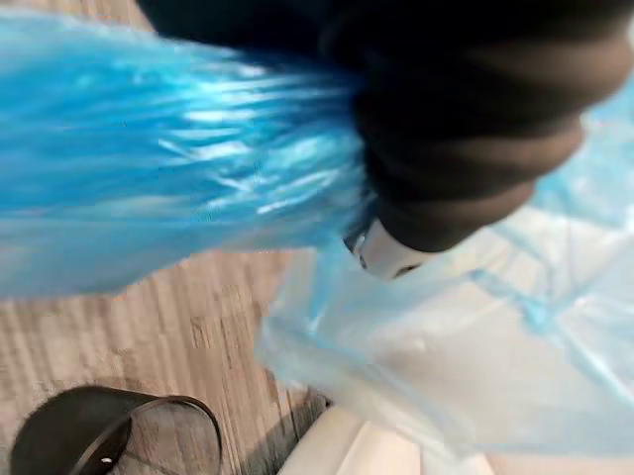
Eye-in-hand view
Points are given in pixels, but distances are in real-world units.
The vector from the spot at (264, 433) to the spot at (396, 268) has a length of 102.7 centimetres.
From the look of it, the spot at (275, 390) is 97.4 centimetres from the camera.
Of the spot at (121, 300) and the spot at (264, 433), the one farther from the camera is the spot at (264, 433).
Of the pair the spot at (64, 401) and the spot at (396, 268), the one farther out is the spot at (64, 401).
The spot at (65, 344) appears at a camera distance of 52.6 centimetres.
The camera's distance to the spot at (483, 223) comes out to 6.4 centimetres.
